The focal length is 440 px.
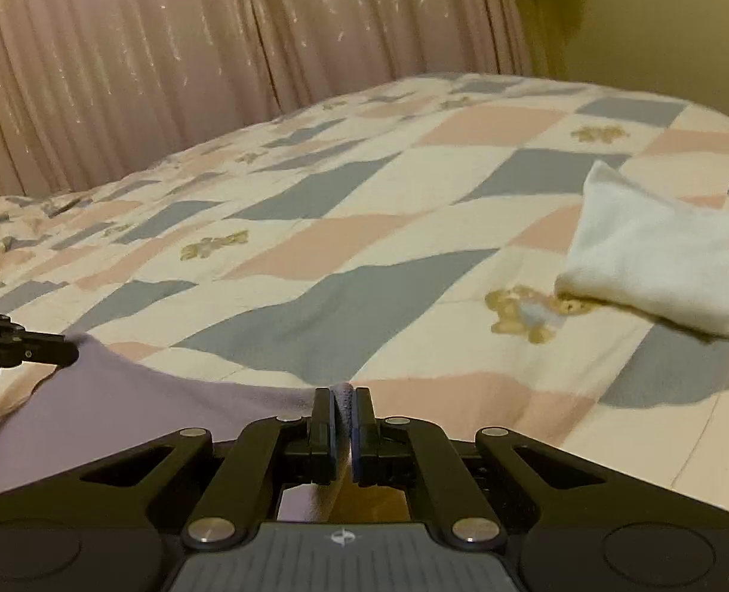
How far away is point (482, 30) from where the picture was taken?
1.73 metres

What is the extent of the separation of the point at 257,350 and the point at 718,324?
0.920ft

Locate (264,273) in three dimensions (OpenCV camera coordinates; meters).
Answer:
(-0.089, -0.020, 0.389)

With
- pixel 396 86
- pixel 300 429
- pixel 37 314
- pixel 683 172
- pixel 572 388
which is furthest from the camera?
pixel 396 86

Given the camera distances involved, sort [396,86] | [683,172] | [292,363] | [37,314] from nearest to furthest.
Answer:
[292,363] < [683,172] < [37,314] < [396,86]

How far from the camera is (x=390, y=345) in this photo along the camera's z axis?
0.25 m

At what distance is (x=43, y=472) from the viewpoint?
192mm

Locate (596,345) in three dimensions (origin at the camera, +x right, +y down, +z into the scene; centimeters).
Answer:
(12.1, 2.6, 20.7)

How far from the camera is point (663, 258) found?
0.746 feet

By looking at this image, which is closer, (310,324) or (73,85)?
(310,324)

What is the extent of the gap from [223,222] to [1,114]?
6.368 ft

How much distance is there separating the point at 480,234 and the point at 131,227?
61.1 cm

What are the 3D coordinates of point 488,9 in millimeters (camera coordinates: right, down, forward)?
(581, -1309, 1663)

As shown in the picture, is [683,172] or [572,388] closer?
[572,388]

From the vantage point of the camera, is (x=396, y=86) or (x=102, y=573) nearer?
(x=102, y=573)

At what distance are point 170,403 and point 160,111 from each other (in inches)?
73.22

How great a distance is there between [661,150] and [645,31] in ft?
5.04

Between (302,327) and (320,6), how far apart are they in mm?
1797

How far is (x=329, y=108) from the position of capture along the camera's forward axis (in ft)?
3.73

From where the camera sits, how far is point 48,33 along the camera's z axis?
1.34 metres

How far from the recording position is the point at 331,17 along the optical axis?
1.61 metres

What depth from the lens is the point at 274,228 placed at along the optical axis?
0.47 meters

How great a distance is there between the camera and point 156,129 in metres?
1.70
